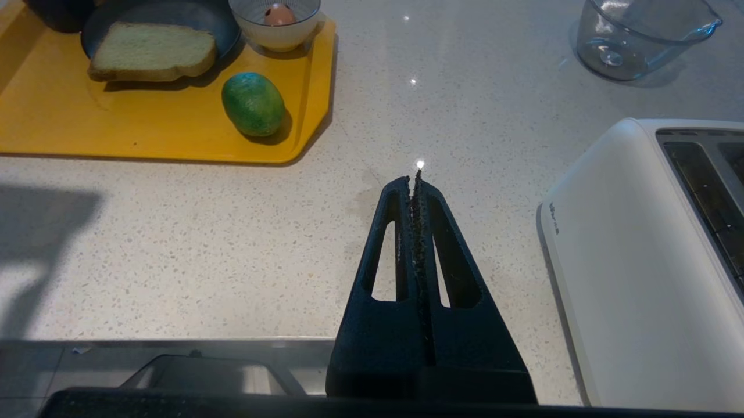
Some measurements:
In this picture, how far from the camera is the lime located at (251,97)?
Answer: approximately 39.0 centimetres
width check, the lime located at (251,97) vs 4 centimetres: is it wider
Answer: yes
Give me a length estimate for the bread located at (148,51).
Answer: approximately 13.7 centimetres
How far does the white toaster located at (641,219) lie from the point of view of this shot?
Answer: approximately 25.2 centimetres
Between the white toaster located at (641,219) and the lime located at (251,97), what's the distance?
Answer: approximately 35.8 centimetres
